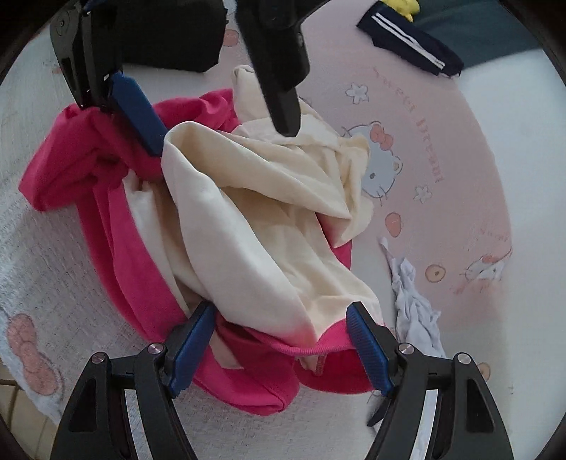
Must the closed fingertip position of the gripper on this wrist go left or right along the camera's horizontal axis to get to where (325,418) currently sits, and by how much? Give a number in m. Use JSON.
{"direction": "right", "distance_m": 0.039}

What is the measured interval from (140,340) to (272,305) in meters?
0.079

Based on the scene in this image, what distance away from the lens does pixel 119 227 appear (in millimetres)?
85

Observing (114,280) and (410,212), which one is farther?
(410,212)

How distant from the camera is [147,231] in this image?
0.089m

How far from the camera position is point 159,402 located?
4.4cm

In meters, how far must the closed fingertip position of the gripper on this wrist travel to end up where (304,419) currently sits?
0.115

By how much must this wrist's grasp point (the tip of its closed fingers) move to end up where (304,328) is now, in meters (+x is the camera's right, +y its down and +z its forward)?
(0.010, 0.005, -0.028)

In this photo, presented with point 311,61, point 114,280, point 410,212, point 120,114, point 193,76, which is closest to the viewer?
point 120,114

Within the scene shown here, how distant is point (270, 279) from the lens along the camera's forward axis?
94 millimetres

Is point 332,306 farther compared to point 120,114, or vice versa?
point 332,306

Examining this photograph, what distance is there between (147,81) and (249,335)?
0.898 feet

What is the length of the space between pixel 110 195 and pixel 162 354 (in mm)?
85

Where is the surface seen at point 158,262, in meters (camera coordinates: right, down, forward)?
(-0.057, 0.008, 0.089)

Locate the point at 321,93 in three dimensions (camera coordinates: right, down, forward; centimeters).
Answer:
(7.8, -30.1, 35.8)

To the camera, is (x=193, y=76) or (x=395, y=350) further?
(x=193, y=76)

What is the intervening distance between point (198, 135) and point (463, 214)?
2.123ft

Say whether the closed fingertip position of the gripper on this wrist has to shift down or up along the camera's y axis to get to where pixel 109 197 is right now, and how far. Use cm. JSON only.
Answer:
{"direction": "up", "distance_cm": 6.1}

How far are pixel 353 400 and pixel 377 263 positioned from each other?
0.775ft

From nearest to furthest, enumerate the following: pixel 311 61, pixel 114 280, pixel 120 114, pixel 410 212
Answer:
pixel 120 114 → pixel 114 280 → pixel 311 61 → pixel 410 212

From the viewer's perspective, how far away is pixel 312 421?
0.469ft

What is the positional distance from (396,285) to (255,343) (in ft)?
1.128

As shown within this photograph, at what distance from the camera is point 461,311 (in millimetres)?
428

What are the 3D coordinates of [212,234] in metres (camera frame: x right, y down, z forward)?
(-0.029, -0.004, 0.087)

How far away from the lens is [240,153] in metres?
0.108

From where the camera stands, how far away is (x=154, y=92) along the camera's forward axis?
6.39 inches

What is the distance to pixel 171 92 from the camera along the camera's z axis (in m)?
0.180
